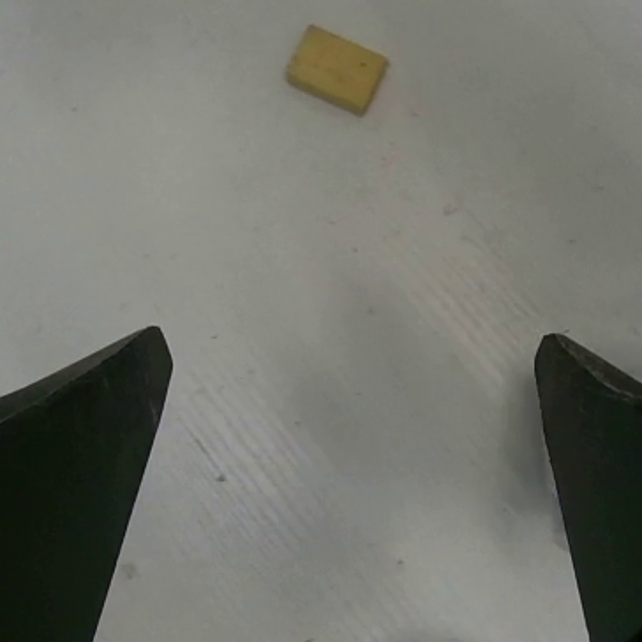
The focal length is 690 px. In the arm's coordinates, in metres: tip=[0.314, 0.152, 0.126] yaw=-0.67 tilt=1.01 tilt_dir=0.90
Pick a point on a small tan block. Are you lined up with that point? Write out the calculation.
Small tan block: pixel (337, 67)
Spot straight below the gripper: (366, 353)
Error right in the image ≈ -0.011 m
Error up in the image ≈ 0.104 m
Image right, in the arm's axes = (cos(yaw), sin(yaw)) = (cos(-0.67), sin(-0.67)) = (0.784, -0.621)
Image up, in the arm's axes = (-sin(yaw), cos(yaw)) = (0.621, 0.784)
Move = error right * image right + error up * image up = -0.011 * (0.784, -0.621) + 0.104 * (0.621, 0.784) = (0.056, 0.088) m
New position = tip + move = (0.314, 0.152) + (0.056, 0.088) = (0.370, 0.240) m
Length of the move = sqrt(0.056^2 + 0.088^2) = 0.104 m
Lined up (within 0.02 m)? 0.104 >= 0.02, so no
